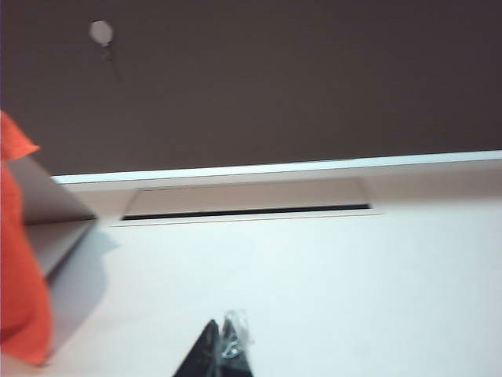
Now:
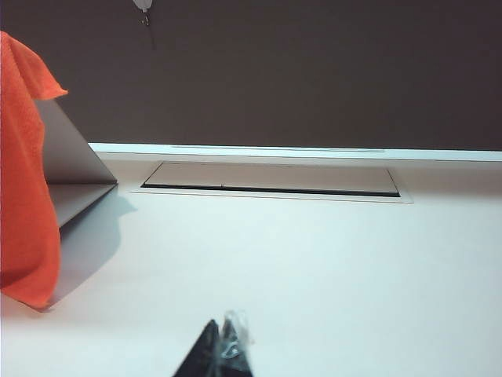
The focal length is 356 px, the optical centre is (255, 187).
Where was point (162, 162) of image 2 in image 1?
[139, 190]
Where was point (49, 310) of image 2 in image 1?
[46, 365]
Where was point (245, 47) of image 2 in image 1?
[211, 74]
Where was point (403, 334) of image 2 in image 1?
[381, 352]
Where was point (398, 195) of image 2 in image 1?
[369, 206]
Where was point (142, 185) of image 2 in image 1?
[122, 218]
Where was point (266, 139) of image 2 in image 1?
[240, 158]
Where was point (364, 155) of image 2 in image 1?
[335, 165]
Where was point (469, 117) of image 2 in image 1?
[428, 123]
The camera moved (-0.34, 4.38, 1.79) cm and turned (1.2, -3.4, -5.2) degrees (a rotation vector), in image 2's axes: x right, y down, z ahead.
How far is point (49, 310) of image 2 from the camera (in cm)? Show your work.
Same point in image 1: (46, 365)
Lens distortion: small
Without the rotation = (46, 365) rotated by (-1.2, 3.4, 5.2) degrees = (57, 350)
Parallax in y = 350 - 310 = 40 px
Pixels from centre = 350 - 187 = 163 px
Depth = (focal length · move down - pixels from centre · move ahead) / parallax = (356 · 4.38 - 163 · 1.79) / 40 = (1559.28 - 291.77) / 40 = 1267.51 / 40 = 31.7 cm
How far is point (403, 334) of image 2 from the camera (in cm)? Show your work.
Same point in image 1: (381, 352)
Lens distortion: small
Without the rotation = (381, 352) rotated by (-1.2, 3.4, 5.2) degrees = (390, 377)
Parallax in y = 377 - 334 = 43 px
Pixels from centre = 377 - 187 = 190 px
Depth = (focal length · move down - pixels from centre · move ahead) / parallax = (356 · 4.38 - 190 · 1.79) / 43 = (1559.28 - 340.1) / 43 = 1219.18 / 43 = 28.4 cm
